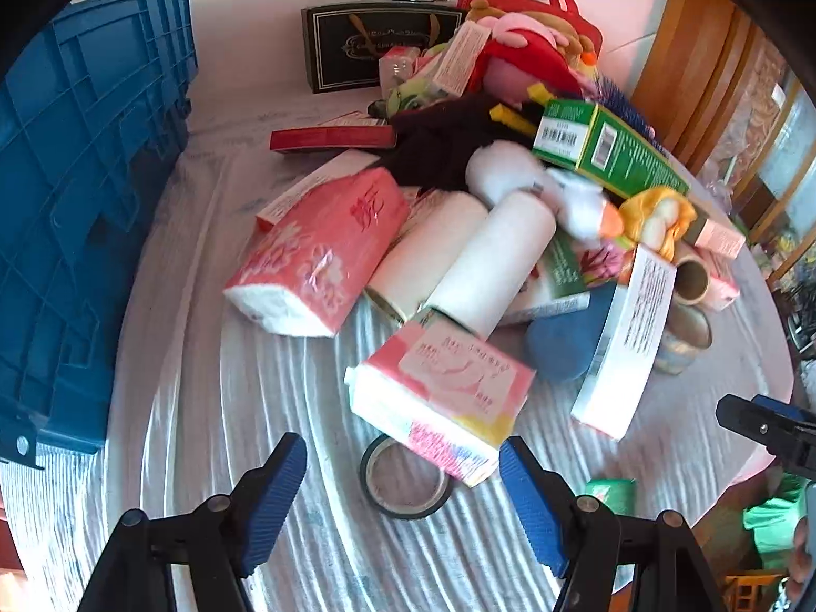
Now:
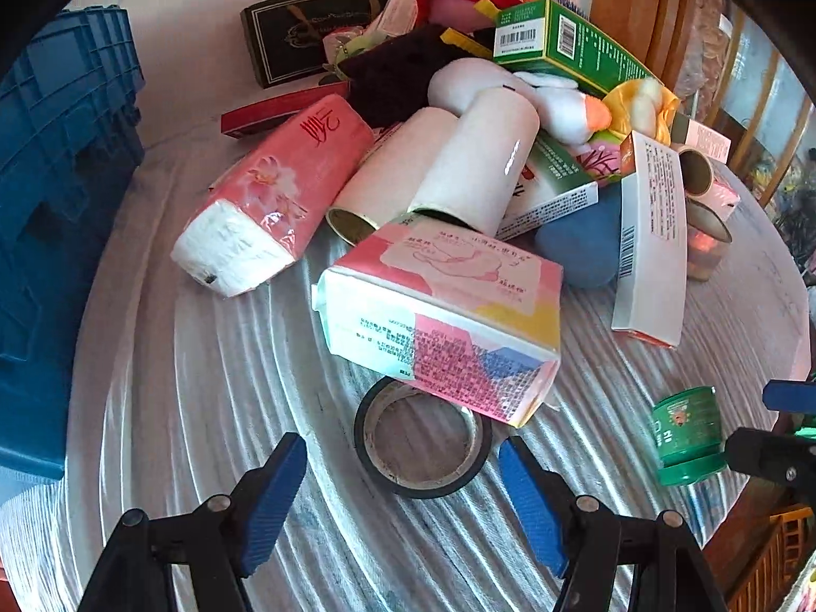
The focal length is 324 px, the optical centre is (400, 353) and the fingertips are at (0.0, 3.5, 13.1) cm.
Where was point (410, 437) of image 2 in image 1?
[398, 474]
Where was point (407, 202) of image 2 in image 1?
[428, 293]
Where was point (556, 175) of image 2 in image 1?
[556, 281]
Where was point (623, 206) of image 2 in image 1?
[609, 315]
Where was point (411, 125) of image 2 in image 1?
[445, 214]
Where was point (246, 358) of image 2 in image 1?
[281, 390]
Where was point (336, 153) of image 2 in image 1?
[377, 237]
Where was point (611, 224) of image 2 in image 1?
[595, 326]
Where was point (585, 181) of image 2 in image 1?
[580, 290]
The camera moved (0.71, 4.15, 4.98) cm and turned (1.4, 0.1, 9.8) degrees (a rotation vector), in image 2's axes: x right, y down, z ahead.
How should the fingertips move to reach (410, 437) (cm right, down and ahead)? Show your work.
Match in image 1: (398, 474)
Lens distortion: too large to triangulate
Estimated depth ≈ 13.8 cm
Right of the camera = (x − centre x) × depth ÷ focal length = (410 − 400) × 13.8 ÷ 324 = 0.4 cm
Down from the camera = (y − centre y) × depth ÷ focal length = (437 − 353) × 13.8 ÷ 324 = 3.6 cm
From the fingertips = (right, down, depth) − fingertips = (0.4, 3.6, 13.8) − (0.0, 3.5, 13.1) = (0.4, 0.1, 0.7) cm
Between the fingers? maybe
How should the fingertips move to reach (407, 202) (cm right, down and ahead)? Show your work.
Match in image 1: (428, 293)
Lens distortion: too large to triangulate
Estimated depth ≈ 14.8 cm
Right of the camera ≈ 0.4 cm
Down from the camera ≈ -7.5 cm
From the fingertips = (right, down, depth) − fingertips = (0.4, -7.5, 14.8) − (0.0, 3.5, 13.1) = (0.4, -11.0, 1.7) cm
Between the fingers? no
